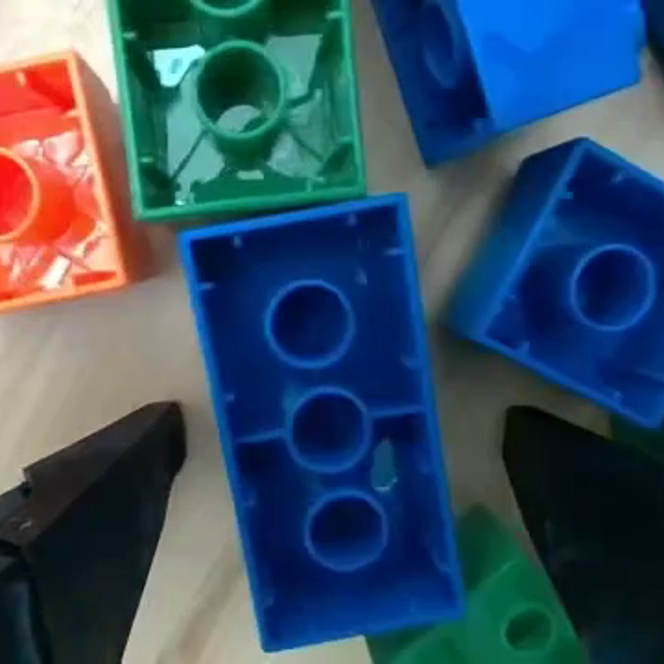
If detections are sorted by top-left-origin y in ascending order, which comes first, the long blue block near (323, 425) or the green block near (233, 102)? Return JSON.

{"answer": "the green block"}

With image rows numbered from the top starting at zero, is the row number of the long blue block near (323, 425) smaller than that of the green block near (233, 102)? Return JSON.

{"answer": "no"}

